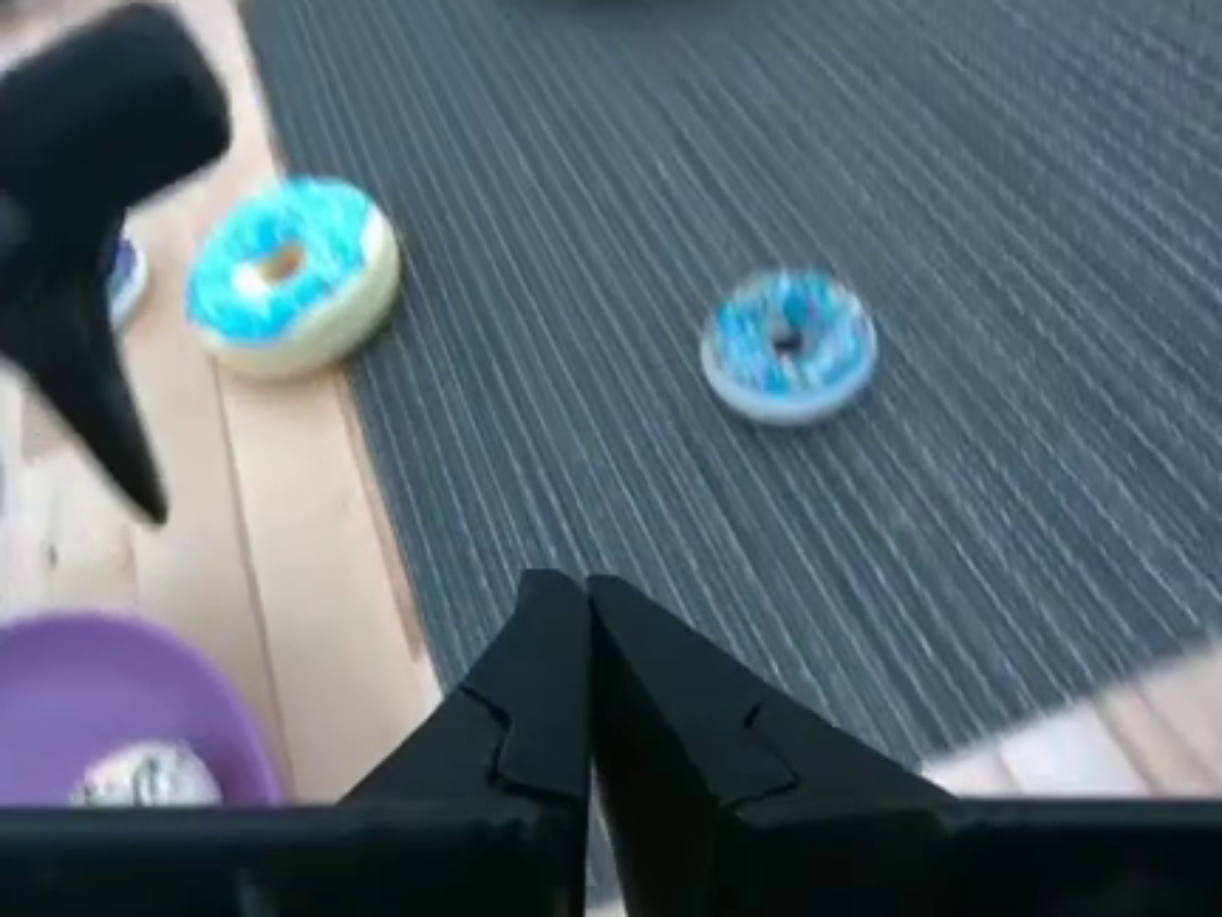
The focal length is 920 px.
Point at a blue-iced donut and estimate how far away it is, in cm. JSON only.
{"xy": [790, 329], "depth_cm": 27.0}
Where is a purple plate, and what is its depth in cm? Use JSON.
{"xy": [60, 686], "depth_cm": 28.6}
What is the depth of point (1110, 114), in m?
0.292
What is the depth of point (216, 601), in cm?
29.8
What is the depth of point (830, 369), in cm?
25.9
